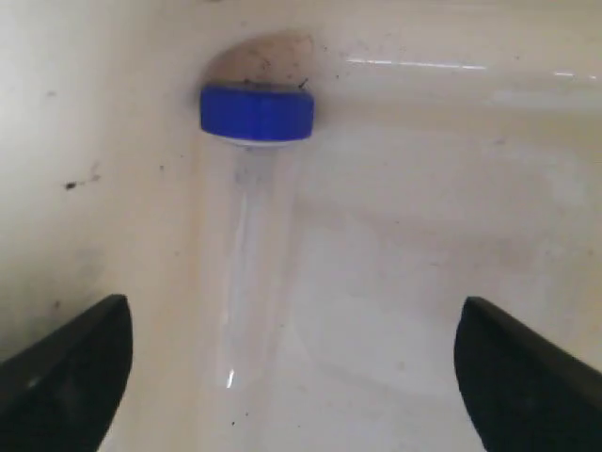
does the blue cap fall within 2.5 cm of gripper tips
no

